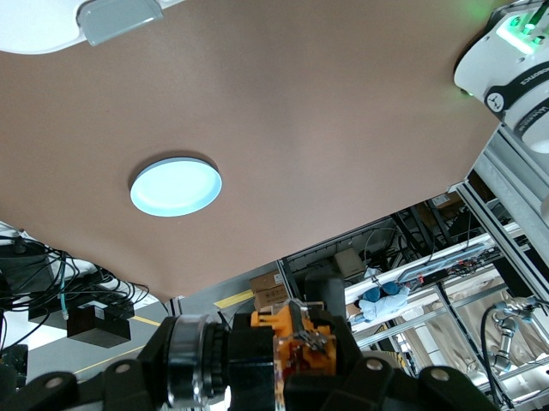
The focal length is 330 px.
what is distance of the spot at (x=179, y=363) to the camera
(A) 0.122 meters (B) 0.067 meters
(A) 0.122 meters

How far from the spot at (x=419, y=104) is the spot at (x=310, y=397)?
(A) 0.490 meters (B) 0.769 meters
(B) 0.769 meters

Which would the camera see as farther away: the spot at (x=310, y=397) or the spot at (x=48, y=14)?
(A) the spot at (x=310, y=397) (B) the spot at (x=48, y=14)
(B) the spot at (x=48, y=14)

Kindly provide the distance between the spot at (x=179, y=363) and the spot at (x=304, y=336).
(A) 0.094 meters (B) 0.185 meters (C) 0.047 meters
(C) 0.047 meters

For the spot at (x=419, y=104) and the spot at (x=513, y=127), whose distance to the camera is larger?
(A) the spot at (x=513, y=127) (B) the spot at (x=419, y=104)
(B) the spot at (x=419, y=104)

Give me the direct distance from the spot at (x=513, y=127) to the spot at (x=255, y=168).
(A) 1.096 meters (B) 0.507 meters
(B) 0.507 meters

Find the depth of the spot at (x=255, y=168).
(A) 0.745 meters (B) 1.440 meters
(A) 0.745 meters

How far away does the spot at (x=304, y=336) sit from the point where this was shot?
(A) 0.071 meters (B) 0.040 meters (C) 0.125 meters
(C) 0.125 meters

